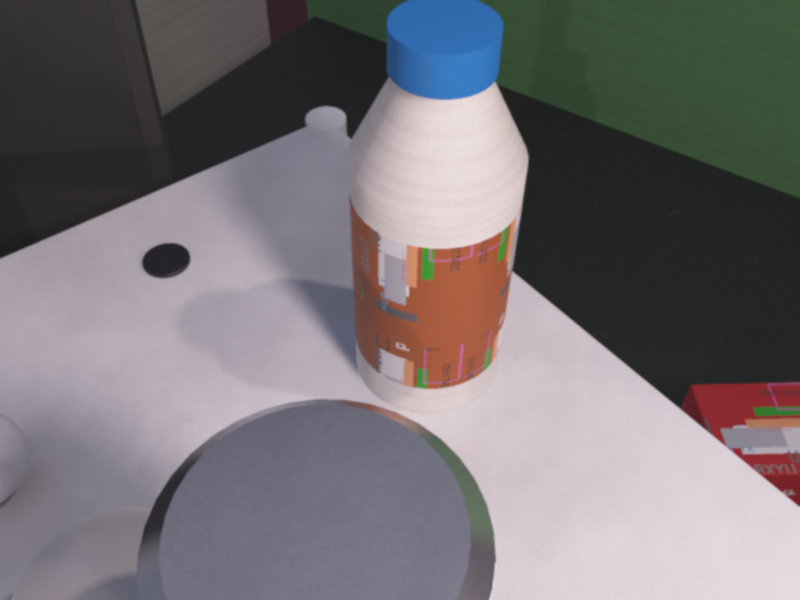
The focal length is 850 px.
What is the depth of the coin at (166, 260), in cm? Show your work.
Actual size ≈ 2.0 cm
Edge pixels: (142, 260), (190, 260)
Size in the image = 190 - 142 = 48 px
Depth = focal length · actual size / size in the image = 850 · 2.0 / 48 = 35.4 cm
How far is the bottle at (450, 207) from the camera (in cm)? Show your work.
Actual size ≈ 5.0 cm
Edge pixels: (350, 207), (521, 207)
Size in the image = 521 - 350 = 171 px
Depth = focal length · actual size / size in the image = 850 · 5.0 / 171 = 24.9 cm
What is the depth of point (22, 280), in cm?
34.4
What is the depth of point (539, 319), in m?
0.333
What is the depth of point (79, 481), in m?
0.282
